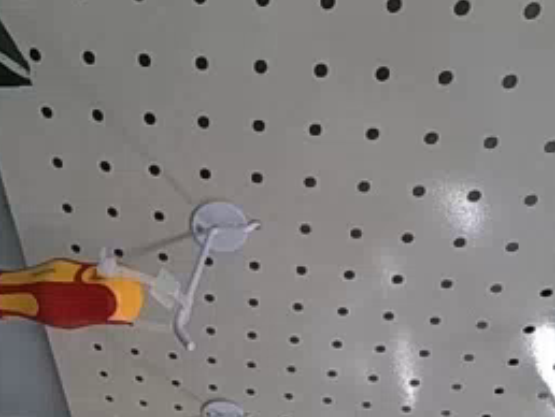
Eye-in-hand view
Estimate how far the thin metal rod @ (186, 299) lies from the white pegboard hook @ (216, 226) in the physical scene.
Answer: ~7.0 cm.
